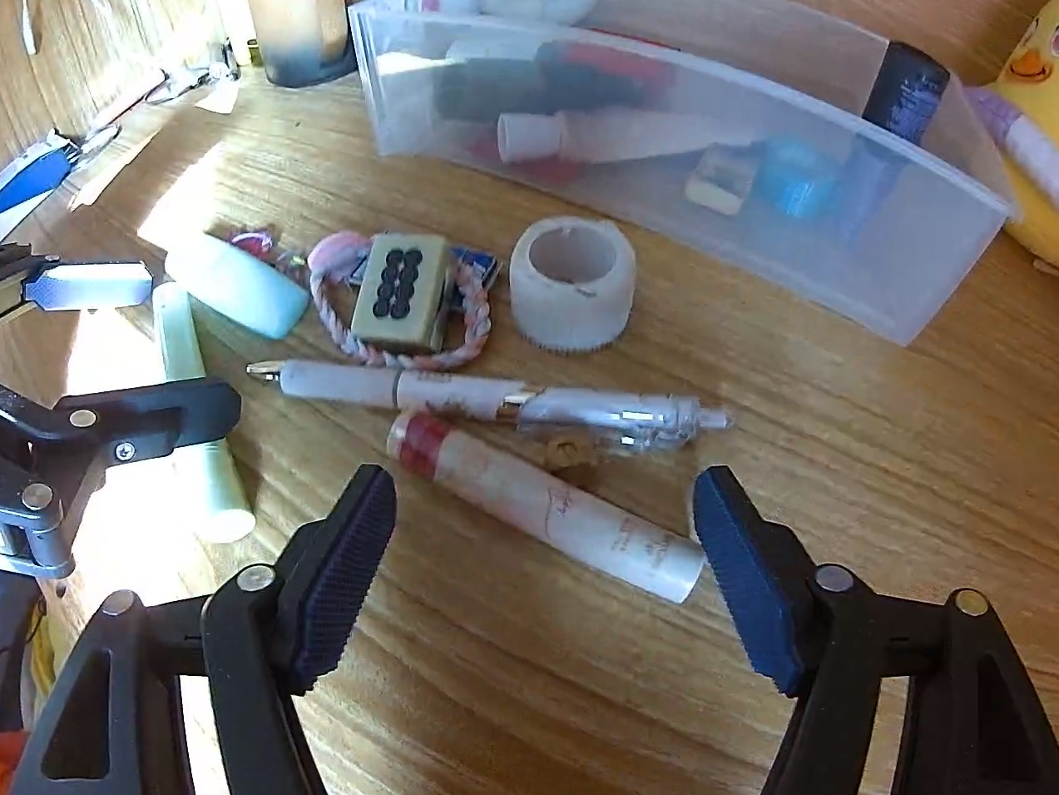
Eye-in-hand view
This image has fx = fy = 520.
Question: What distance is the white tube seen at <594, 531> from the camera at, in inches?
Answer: I'd say 4.4 in.

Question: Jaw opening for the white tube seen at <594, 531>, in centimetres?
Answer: About 1.5 cm.

